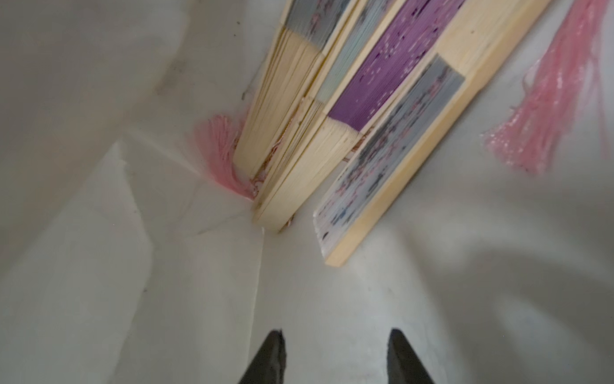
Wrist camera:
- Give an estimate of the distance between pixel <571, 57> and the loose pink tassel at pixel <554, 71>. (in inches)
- Roughly 0.2 in in a straight line.
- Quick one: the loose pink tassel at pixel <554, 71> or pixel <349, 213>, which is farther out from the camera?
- Looks like pixel <349, 213>.
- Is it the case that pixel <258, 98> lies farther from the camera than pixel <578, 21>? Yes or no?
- yes
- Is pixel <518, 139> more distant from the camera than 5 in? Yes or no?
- no
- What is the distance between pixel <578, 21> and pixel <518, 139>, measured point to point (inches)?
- Best guess: 1.4 in.
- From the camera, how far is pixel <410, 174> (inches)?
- About 5.4 in from the camera.
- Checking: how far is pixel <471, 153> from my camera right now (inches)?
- Its depth is about 4.4 in.
